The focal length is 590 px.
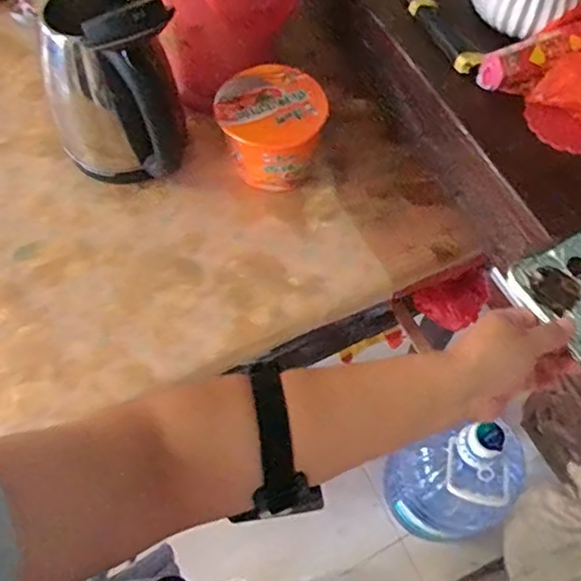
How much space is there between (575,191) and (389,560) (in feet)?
3.31

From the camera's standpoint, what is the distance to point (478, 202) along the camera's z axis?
0.68 m

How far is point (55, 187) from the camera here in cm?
77.4

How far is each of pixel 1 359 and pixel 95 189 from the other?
0.778ft

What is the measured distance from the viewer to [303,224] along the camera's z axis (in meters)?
0.74

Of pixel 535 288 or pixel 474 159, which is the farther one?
pixel 474 159

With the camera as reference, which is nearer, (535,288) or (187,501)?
(187,501)

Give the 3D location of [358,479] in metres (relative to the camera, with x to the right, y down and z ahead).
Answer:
(0.169, 0.459, 1.459)

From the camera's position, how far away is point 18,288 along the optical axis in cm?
70.7

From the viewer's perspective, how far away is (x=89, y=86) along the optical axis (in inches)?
27.20

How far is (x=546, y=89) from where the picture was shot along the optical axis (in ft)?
1.80

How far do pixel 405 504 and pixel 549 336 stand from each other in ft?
2.94

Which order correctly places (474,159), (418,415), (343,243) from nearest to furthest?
(418,415)
(474,159)
(343,243)

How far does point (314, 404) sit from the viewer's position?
385 millimetres

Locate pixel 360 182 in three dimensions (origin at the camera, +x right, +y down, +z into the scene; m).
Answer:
(0.095, -0.146, 0.783)

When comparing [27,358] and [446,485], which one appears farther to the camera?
[446,485]

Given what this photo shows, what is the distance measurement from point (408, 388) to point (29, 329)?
0.47m

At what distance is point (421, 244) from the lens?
0.73 meters

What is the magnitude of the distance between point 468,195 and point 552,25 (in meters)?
0.20

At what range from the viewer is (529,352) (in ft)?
1.41

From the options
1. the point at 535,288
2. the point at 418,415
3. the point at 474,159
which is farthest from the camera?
the point at 474,159

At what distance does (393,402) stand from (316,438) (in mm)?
56

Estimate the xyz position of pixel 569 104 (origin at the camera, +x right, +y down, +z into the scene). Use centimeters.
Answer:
(27.4, -18.3, 55.3)
